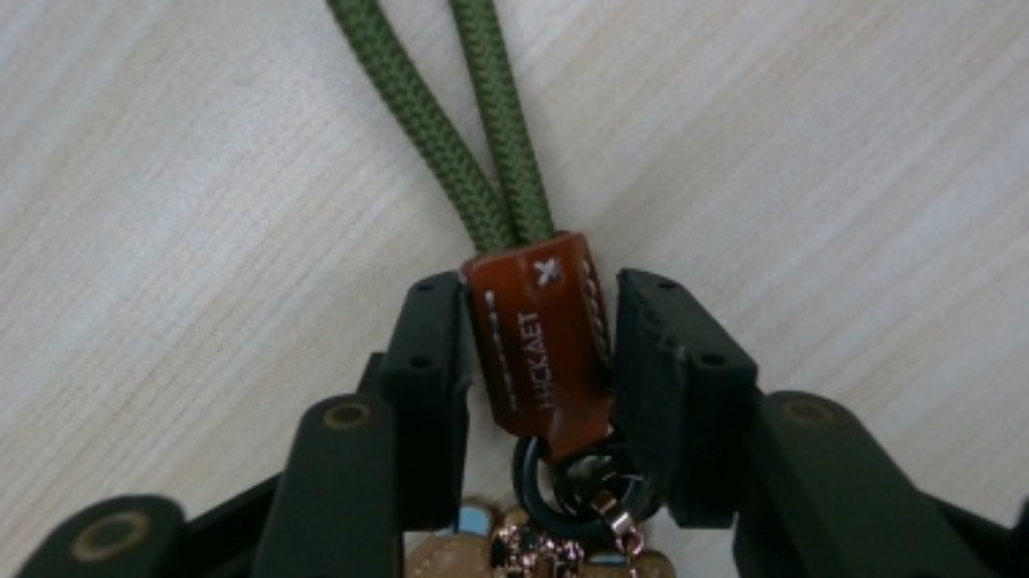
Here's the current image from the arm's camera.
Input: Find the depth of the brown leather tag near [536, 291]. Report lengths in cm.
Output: 8.7 centimeters.
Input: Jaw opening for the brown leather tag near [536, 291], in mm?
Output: 19 millimeters.
